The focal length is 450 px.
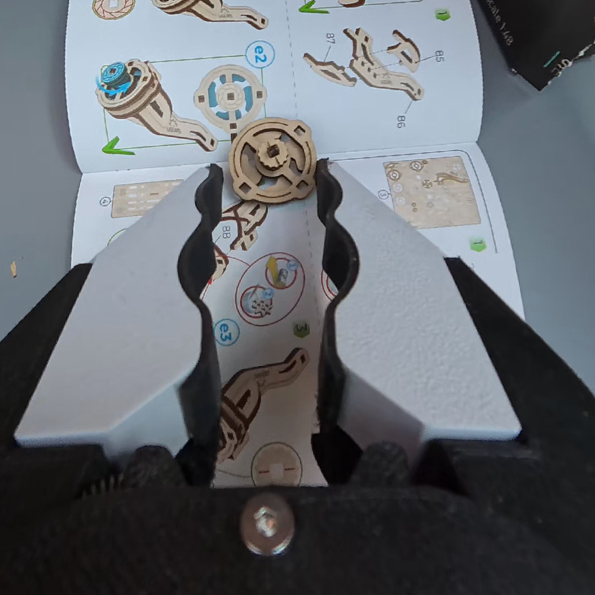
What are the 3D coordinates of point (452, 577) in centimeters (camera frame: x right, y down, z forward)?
(1.5, 2.7, 5.4)

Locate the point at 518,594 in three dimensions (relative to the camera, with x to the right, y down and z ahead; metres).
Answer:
(0.022, 0.028, 0.053)

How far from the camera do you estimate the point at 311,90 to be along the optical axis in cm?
14.3

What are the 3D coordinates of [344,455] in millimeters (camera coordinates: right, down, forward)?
(13, 43, 145)

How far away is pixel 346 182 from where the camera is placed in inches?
4.62

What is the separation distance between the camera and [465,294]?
0.089 meters

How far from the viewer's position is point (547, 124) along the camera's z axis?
16.2 cm

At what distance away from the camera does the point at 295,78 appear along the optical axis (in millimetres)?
142

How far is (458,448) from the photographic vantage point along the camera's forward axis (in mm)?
68

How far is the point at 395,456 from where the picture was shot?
0.216 ft

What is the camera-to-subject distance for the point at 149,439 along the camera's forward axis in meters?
0.071

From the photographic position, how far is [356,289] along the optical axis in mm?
89
